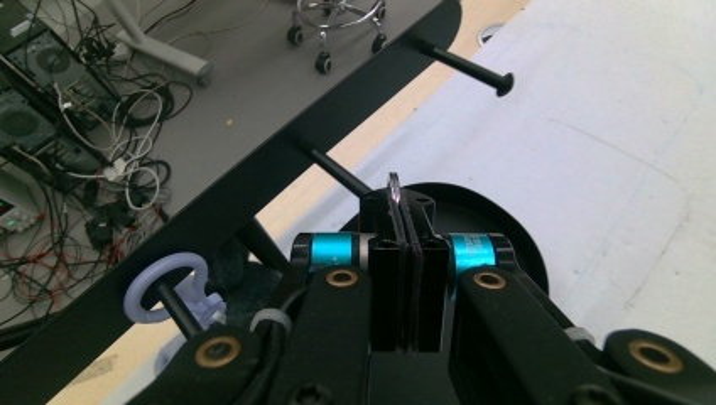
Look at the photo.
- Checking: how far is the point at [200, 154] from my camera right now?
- It's roughly 125.9 cm from the lens.
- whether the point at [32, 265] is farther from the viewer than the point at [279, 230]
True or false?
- True
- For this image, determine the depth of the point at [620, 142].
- 33.3 cm.
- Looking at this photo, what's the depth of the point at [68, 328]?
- That's 10.4 cm.
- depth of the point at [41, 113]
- About 105.9 cm from the camera.
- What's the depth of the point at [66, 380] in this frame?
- It's about 11.3 cm away.
